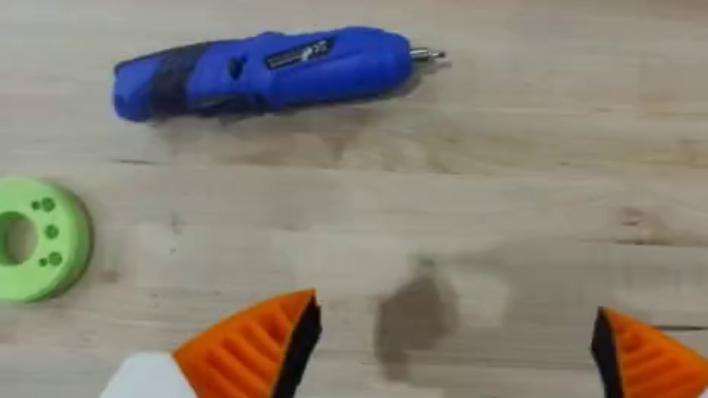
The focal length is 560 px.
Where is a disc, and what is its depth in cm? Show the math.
Pixel: (22, 236)
Endpoints: (22, 176), (22, 302)
Apparent size = 302 − 176 = 126 px
True size ≈ 8.8 cm
Distance = focal length × true size / apparent size = 560 × 8.8 / 126 = 39.1 cm
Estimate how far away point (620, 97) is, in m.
0.41
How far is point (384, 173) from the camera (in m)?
0.41
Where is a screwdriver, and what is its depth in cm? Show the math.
Pixel: (266, 71)
Endpoints: (112, 88), (441, 56)
Apparent size = √((441 − 112)² + (88 − 56)²) = 331 px
True size ≈ 22.9 cm
Distance = focal length × true size / apparent size = 560 × 22.9 / 331 = 38.7 cm
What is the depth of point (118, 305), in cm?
40.5
